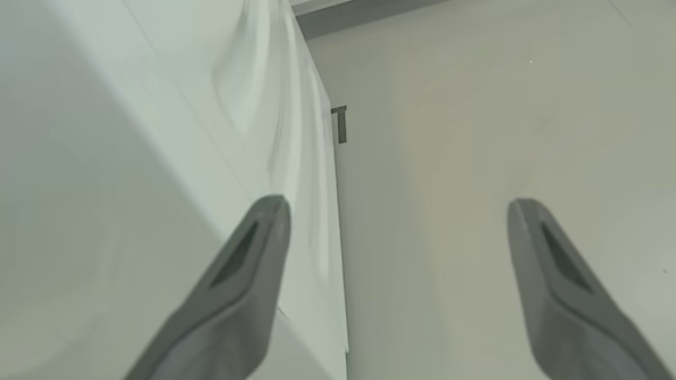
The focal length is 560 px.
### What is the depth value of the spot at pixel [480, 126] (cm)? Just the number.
67.2

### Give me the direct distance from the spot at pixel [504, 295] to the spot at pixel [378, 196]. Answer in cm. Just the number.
19.1

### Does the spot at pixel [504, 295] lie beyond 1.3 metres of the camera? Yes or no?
No

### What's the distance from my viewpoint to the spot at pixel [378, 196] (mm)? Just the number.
647

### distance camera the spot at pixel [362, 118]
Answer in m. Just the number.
0.750

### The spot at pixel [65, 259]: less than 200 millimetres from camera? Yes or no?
No

